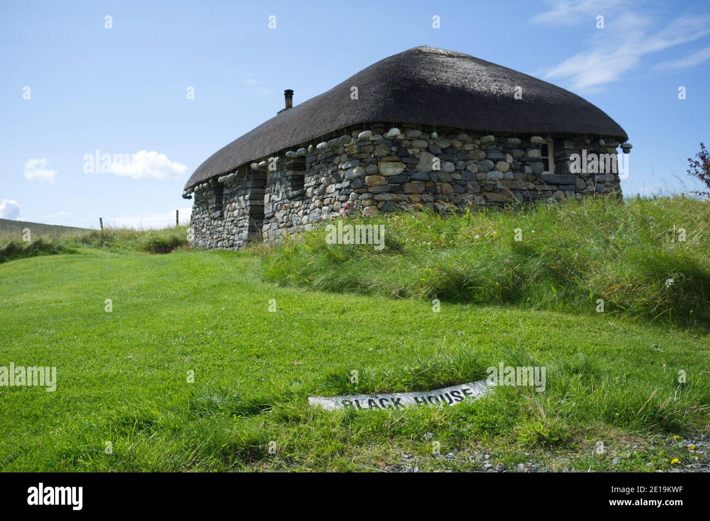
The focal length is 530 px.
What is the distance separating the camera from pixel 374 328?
19.8 feet

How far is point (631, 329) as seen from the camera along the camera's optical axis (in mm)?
6062

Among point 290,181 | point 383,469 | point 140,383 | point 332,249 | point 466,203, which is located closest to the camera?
point 383,469

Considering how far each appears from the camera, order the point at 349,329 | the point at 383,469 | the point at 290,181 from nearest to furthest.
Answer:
the point at 383,469 < the point at 349,329 < the point at 290,181

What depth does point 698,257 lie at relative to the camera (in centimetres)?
662

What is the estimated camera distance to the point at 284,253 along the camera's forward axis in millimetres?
10109

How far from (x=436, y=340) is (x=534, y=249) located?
113 inches

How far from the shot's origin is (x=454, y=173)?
12.2 meters

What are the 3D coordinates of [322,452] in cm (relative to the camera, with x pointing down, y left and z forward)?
(122, 21, 337)

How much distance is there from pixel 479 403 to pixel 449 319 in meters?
2.44

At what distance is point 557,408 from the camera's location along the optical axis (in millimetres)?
3824

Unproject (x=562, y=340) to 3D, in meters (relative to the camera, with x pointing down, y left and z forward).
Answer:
(0.84, -2.18, 5.57)

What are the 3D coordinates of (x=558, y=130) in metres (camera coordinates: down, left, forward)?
(-3.14, -4.92, 12.84)

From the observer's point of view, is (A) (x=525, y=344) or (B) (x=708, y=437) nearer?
(B) (x=708, y=437)

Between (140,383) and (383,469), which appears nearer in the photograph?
(383,469)

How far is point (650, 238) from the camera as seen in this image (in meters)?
7.23

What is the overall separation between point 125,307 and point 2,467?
5.07m

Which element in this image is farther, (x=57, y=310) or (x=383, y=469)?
(x=57, y=310)

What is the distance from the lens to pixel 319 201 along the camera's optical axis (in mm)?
12992

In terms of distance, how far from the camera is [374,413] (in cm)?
379

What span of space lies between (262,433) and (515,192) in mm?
10543

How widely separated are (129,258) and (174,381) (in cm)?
1430

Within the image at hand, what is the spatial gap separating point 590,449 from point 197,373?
3.25 metres
